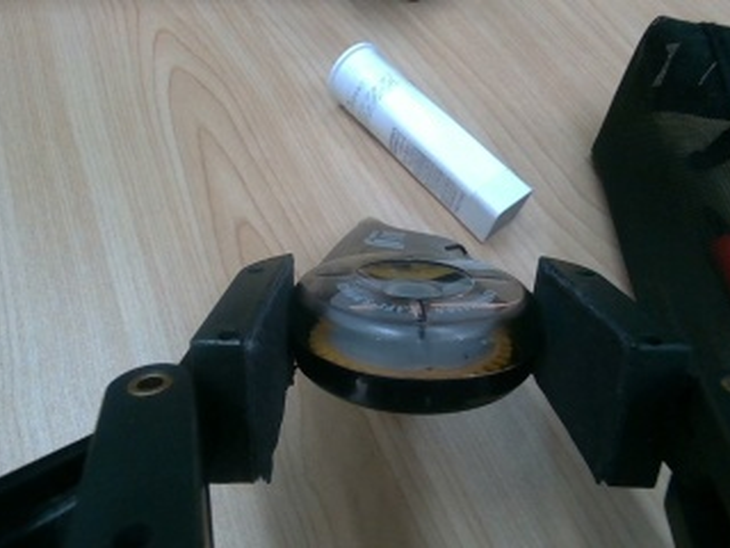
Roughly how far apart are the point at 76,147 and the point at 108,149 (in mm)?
12

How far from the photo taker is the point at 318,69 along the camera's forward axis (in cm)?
22.3

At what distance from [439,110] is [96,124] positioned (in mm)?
135

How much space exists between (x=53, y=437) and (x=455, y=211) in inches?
5.75

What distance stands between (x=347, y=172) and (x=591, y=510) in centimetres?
13.9

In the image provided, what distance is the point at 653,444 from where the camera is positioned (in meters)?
0.073

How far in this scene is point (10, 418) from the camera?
0.458 feet

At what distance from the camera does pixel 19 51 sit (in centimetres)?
21.4

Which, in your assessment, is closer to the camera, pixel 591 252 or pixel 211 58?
pixel 591 252

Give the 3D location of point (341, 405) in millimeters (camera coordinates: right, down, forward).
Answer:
(-7, 39, 148)

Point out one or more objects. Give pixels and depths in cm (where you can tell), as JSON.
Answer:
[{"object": "white tube", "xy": [430, 138], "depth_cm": 17.9}, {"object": "round clear-topped disc", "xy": [407, 332]}]

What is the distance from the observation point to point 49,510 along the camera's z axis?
0.207ft

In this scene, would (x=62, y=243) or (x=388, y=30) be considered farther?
(x=388, y=30)

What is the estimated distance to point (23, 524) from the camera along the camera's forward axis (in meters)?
0.062

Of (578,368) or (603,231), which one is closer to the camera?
(578,368)

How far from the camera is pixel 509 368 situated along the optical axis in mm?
85

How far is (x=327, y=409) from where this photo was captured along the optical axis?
0.484ft

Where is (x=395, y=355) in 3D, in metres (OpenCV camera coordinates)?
(0.005, 0.013, 0.081)
